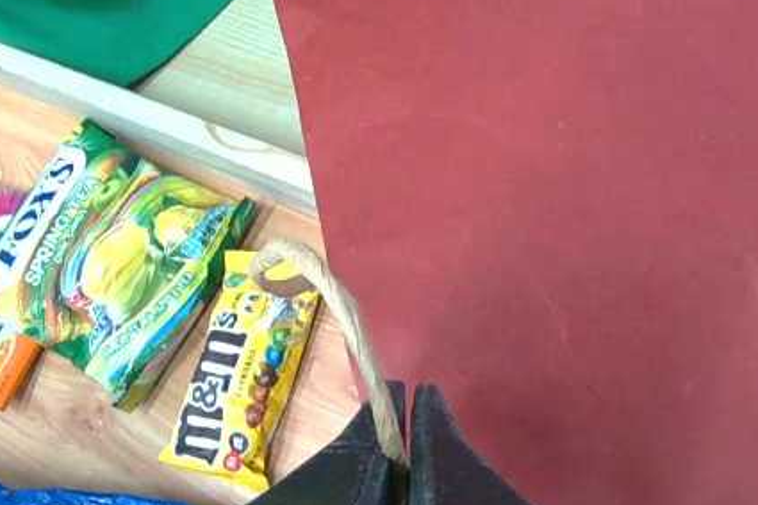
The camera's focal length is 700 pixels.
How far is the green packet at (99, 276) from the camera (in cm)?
41.0
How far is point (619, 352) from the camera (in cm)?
17.4
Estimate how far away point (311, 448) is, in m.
0.362
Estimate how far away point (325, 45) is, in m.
0.217
